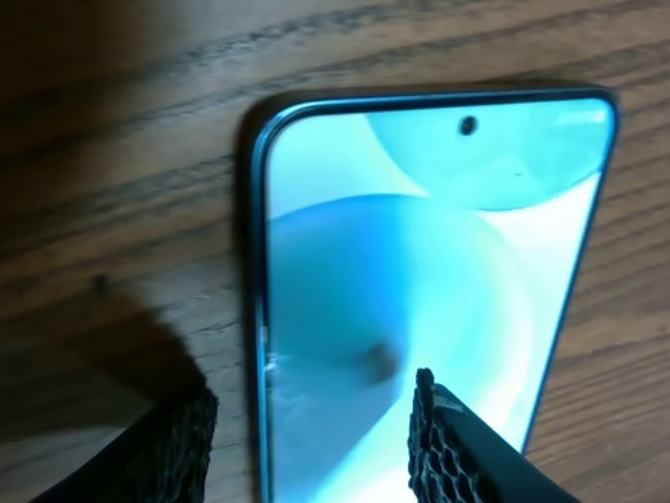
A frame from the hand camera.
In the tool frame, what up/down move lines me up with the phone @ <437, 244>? 2.7 centimeters up
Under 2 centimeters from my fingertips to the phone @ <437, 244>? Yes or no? no
